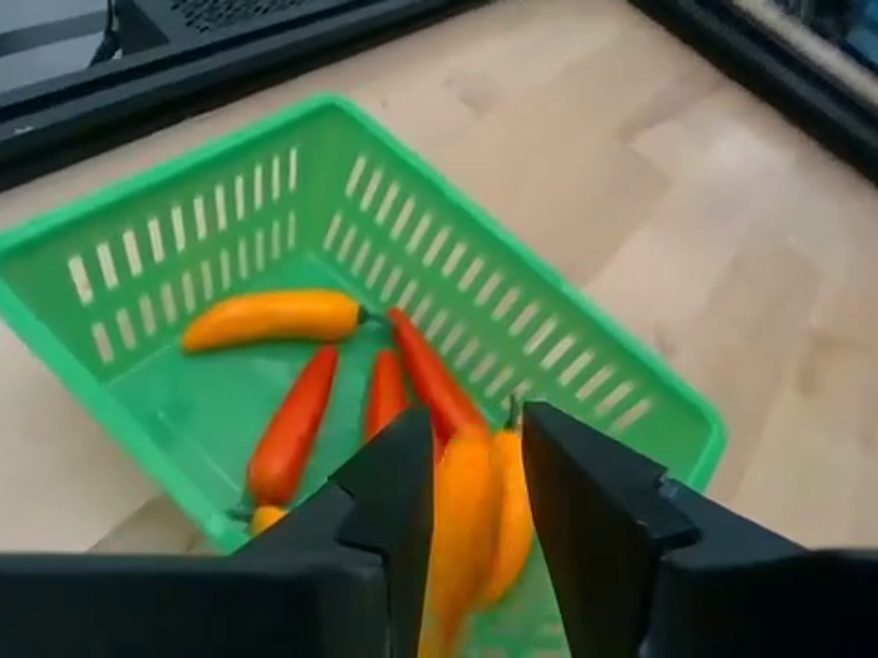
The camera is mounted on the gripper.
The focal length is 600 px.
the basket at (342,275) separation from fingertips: 4.4 inches
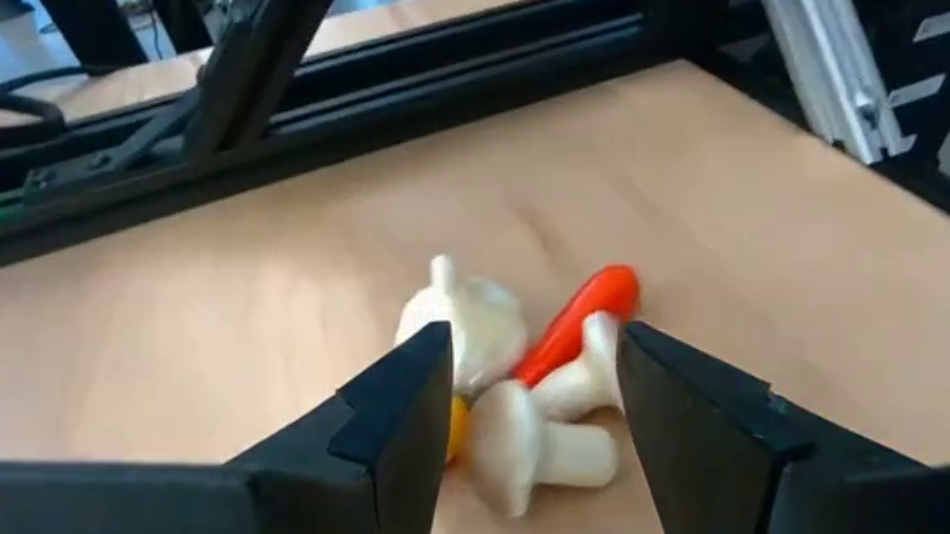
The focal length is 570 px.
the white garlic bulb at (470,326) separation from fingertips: 1.5 inches
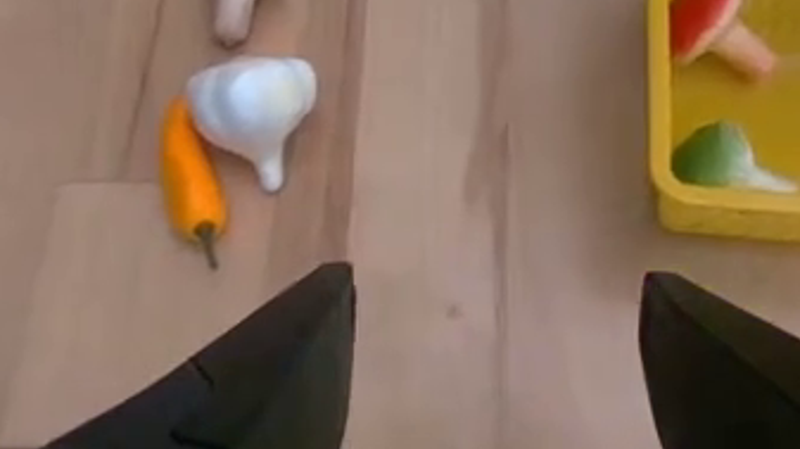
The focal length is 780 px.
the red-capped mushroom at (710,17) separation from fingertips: 5.8 inches
